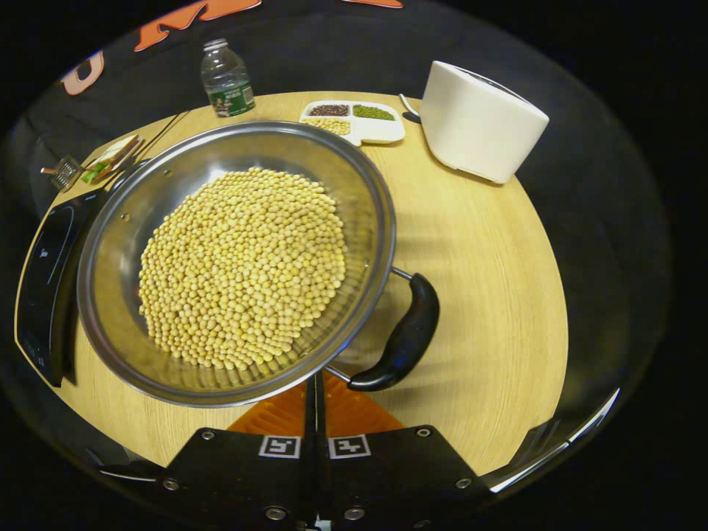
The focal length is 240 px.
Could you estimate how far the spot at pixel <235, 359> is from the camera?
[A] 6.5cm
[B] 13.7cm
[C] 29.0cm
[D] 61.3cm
[B] 13.7cm
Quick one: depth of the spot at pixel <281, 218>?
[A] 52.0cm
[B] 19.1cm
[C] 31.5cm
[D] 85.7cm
[B] 19.1cm
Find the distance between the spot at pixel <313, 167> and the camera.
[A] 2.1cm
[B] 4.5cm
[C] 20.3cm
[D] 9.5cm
[C] 20.3cm
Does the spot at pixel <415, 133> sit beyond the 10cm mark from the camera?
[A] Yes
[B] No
[A] Yes
